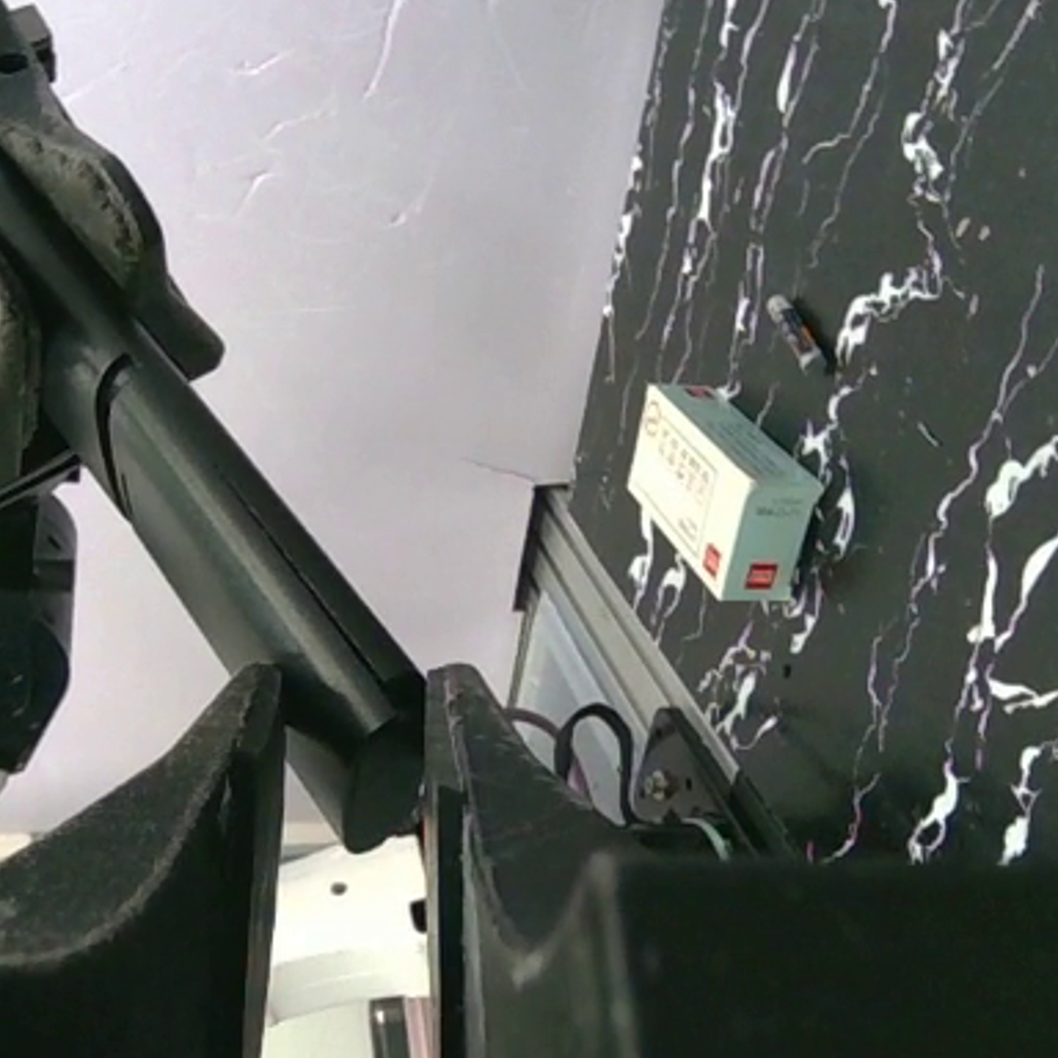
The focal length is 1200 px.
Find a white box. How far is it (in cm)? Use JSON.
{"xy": [728, 494], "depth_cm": 49.3}
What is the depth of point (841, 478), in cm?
47.2
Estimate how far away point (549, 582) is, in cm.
80.2
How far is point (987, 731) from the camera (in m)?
0.39
